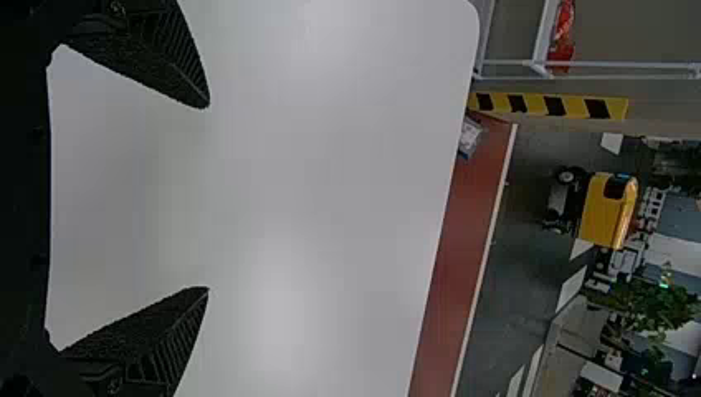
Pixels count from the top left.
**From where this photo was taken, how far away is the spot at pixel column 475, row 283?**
2938 millimetres.

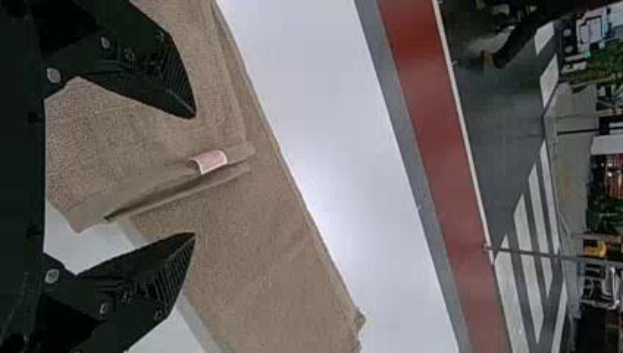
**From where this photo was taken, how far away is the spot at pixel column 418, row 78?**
2312 millimetres.

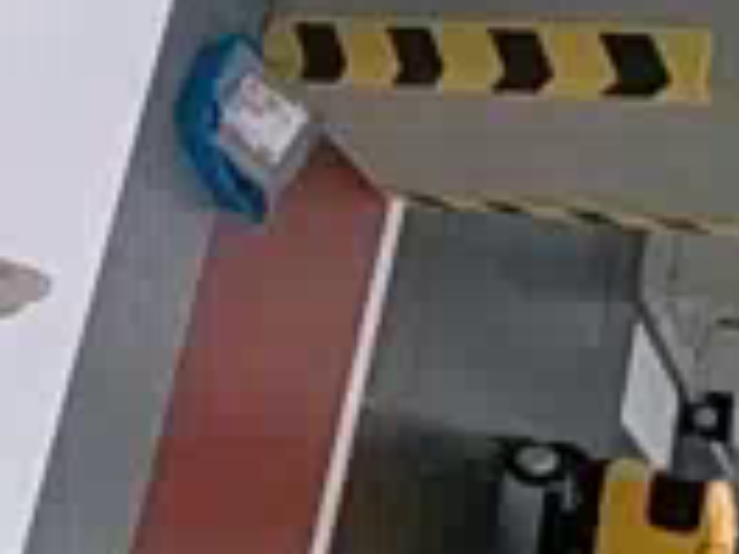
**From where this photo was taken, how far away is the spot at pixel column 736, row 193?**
2516 millimetres.

